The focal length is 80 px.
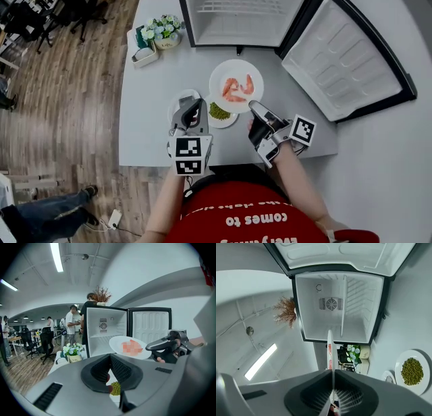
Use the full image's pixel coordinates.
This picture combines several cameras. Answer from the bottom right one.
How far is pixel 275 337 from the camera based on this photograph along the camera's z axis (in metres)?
2.663

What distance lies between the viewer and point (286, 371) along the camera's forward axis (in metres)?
3.198

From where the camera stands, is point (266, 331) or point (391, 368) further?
point (266, 331)

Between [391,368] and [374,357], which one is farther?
[374,357]

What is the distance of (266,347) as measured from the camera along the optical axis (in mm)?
2193

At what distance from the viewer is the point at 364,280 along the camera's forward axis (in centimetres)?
37.5

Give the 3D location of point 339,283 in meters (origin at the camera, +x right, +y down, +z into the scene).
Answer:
(0.101, -0.319, 0.475)

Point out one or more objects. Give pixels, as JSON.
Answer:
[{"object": "small plate", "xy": [422, 361]}]

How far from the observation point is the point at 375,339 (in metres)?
0.431

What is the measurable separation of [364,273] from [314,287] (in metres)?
0.365

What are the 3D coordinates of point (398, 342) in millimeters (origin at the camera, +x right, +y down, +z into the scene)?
(300, 50, 215)

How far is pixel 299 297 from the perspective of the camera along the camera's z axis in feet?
1.265

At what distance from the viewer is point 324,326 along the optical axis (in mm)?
619

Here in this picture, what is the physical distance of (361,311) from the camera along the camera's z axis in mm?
536

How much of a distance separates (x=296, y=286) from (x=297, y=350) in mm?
3797

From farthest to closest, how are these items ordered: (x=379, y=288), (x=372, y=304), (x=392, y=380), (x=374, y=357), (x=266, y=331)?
(x=266, y=331)
(x=374, y=357)
(x=372, y=304)
(x=379, y=288)
(x=392, y=380)

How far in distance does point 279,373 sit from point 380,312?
3.743 meters

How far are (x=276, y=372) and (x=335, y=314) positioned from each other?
132.03 inches
